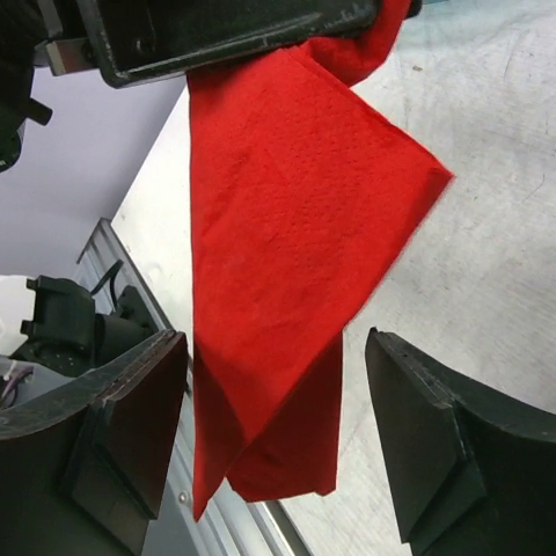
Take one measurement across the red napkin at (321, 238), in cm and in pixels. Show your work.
True size ≈ 13.2 cm
Opposite edges: (319, 37), (325, 494)
Size in the image = √((325 − 319)² + (494 − 37)²) = 457 px
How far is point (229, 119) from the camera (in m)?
0.124
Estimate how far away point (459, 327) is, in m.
0.297
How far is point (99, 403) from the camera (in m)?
0.084
